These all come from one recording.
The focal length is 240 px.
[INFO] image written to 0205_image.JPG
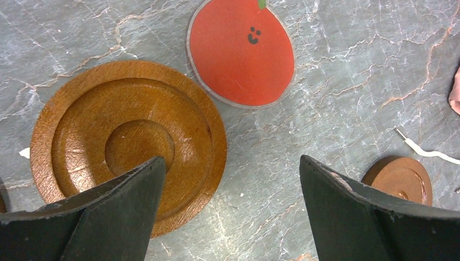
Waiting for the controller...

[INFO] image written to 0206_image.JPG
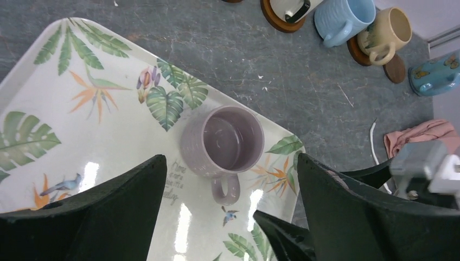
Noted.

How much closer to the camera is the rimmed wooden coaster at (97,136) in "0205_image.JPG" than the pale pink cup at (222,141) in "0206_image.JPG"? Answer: 0.242 meters
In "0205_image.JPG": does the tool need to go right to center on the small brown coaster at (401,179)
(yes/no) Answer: yes
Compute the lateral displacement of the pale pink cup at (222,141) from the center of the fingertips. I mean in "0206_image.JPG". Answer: left by 0.015 meters
